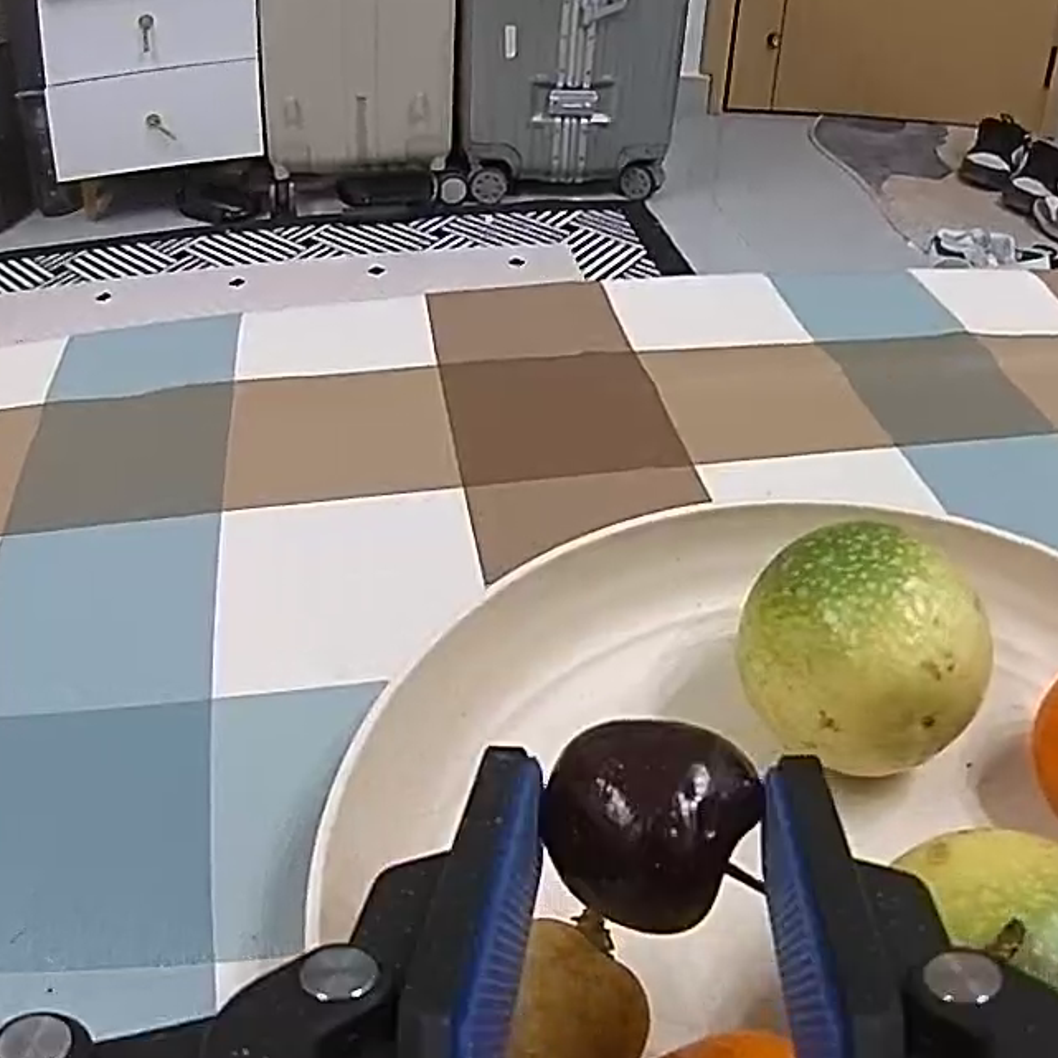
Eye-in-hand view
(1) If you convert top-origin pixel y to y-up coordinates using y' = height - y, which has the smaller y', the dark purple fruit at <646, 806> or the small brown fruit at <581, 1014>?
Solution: the small brown fruit
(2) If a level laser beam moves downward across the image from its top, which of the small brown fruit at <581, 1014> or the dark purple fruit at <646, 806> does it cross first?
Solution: the dark purple fruit
